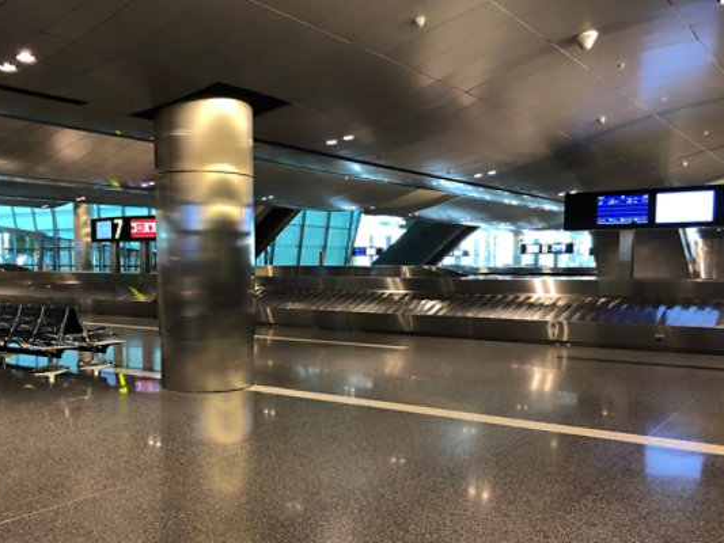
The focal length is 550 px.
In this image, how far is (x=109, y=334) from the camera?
890 cm

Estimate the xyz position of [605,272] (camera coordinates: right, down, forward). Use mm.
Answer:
(10514, 31, 24643)

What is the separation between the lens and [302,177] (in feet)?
66.0

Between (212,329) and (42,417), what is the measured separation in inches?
84.1

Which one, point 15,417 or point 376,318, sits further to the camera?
point 376,318

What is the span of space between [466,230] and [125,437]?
40.7m

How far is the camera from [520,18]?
20.9 feet

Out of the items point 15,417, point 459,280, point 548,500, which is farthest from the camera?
point 459,280

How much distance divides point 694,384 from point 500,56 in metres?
4.98

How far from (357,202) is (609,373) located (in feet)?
65.2

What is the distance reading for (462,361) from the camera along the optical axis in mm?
9045

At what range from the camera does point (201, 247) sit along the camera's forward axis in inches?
270

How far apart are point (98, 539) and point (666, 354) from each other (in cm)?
923

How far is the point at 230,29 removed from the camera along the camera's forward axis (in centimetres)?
556

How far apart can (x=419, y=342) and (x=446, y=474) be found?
6973 millimetres

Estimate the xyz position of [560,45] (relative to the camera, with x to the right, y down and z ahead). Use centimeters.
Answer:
(257, -295, 737)

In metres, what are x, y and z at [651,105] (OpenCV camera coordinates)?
(5.57, -3.22, 11.03)

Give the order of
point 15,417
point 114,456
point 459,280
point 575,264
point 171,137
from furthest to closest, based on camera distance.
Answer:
point 575,264, point 459,280, point 171,137, point 15,417, point 114,456

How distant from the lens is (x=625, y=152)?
51.0 ft

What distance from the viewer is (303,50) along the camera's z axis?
6412mm

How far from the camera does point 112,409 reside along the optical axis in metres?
5.97

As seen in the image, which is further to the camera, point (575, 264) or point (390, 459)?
point (575, 264)

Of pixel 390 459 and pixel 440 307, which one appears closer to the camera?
pixel 390 459
